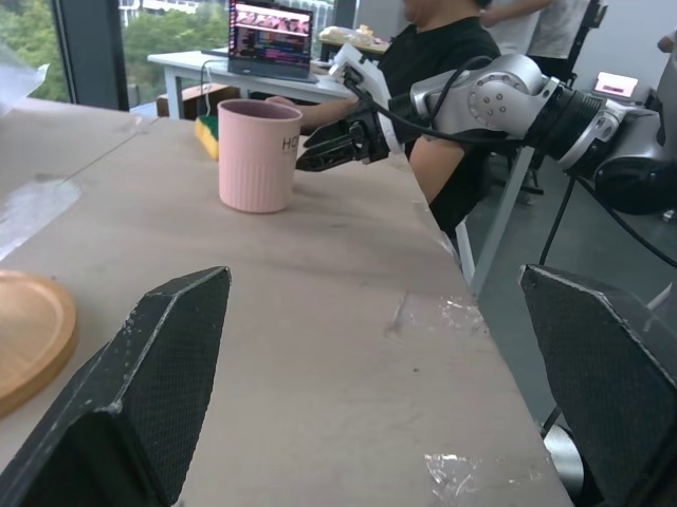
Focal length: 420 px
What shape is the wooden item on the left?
It looks round, though part of it is out of view.
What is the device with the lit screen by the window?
A laptop
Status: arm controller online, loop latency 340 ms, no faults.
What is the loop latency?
340 ms
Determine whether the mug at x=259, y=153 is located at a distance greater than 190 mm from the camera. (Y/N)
Y
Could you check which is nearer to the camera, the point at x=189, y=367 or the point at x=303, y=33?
Between the point at x=303, y=33 and the point at x=189, y=367, the nearer to the camera turns out to be the point at x=189, y=367.
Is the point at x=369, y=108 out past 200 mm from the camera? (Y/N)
Y
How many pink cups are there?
Just one
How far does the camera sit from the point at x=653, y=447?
The estimated depth of the point at x=653, y=447 from the camera is 62 mm.
